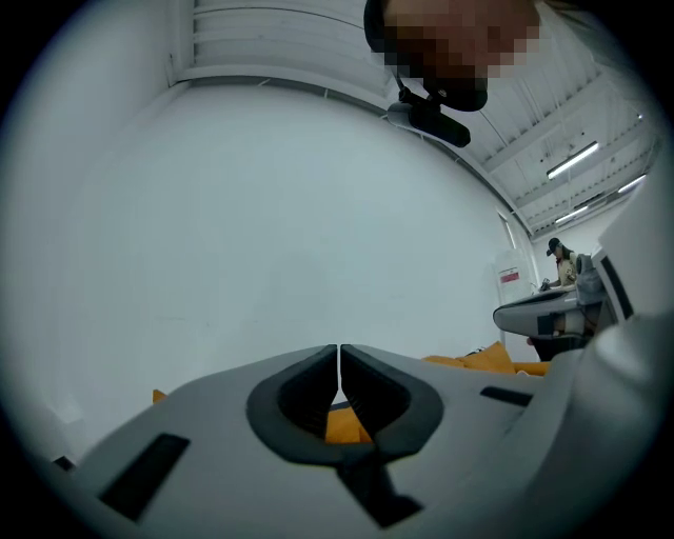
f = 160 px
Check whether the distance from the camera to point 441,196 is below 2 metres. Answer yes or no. Yes.
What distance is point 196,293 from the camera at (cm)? 39.6 centimetres.
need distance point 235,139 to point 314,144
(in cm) 41.7 centimetres.
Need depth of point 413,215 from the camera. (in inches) 32.4 inches.
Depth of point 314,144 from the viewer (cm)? 73.6 centimetres.
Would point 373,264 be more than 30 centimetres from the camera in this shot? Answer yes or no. Yes.
